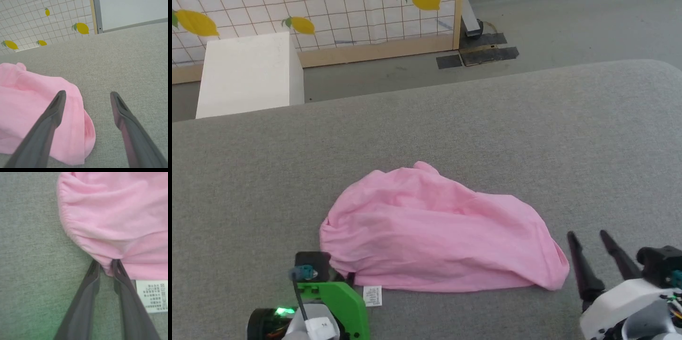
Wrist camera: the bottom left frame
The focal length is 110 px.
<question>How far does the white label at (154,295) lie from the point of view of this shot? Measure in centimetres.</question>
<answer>8.7 cm</answer>
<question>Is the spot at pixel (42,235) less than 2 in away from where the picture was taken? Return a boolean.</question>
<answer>false</answer>
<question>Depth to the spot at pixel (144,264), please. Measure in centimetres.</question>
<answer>9.5 cm</answer>
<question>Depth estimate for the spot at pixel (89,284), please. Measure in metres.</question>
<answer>0.073 m</answer>
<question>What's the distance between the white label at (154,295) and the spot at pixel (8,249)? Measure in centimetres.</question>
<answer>12.8 cm</answer>
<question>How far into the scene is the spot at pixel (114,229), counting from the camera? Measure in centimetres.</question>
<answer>8.8 cm</answer>
